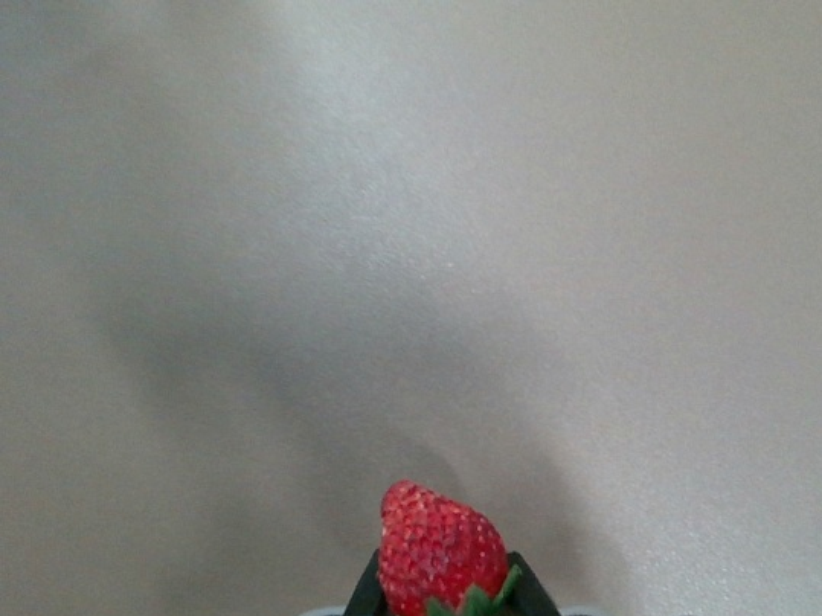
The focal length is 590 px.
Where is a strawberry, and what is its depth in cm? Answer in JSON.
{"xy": [446, 575], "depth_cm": 12.8}
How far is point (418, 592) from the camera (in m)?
0.13
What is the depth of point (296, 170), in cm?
18.9
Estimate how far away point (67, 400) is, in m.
0.18
